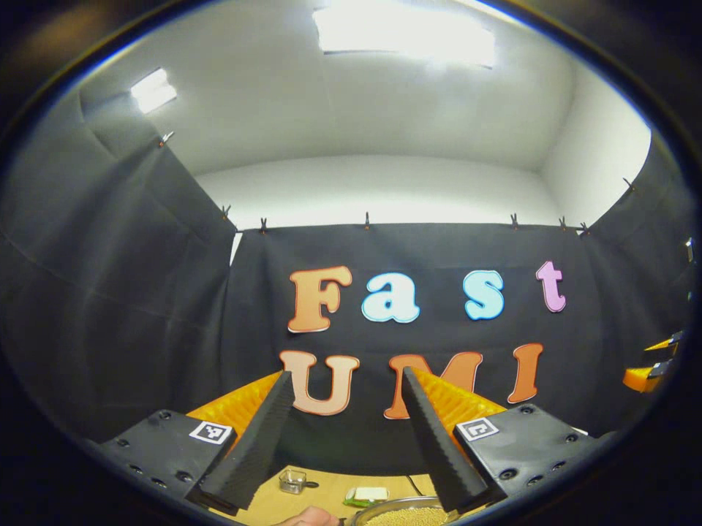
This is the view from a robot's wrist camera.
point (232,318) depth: 71.8 centimetres
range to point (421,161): 114.8 centimetres
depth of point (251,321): 71.9 centimetres
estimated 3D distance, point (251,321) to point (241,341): 9.5 centimetres
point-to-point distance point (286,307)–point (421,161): 110.4 centimetres
